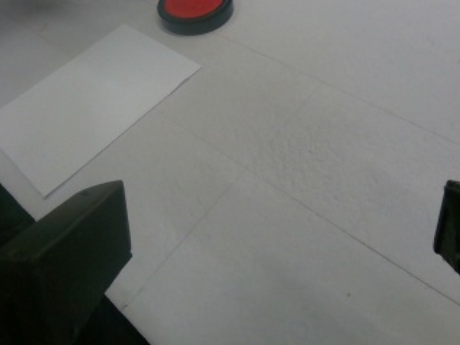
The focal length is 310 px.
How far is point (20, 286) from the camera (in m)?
0.06
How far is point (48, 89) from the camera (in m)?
0.26
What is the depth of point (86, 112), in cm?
24.0
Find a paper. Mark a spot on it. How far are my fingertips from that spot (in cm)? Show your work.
Where the fingertips would meet: at (277, 190), depth ≈ 11.2 cm
Paper: at (55, 127), depth ≈ 23.5 cm
Forward = object depth − fingertip depth = 23.5 − 11.2 = 12.3 cm
Right of the fingertips ≈ -15.8 cm
Down from the fingertips ≈ -4.0 cm
Straight-line distance = √(forward² + right² + down²) = √(12.3² + (-15.8)² + (-4.0)²) = 20.4 cm
